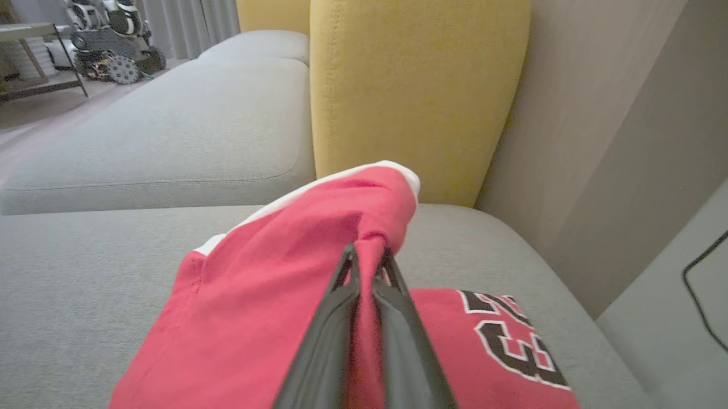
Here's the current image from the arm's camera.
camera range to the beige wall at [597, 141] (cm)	31
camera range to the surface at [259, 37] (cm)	186
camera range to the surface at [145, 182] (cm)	48
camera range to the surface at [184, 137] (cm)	55
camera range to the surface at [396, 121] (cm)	43
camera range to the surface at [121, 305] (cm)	23
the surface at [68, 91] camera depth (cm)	193
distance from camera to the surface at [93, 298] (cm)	23
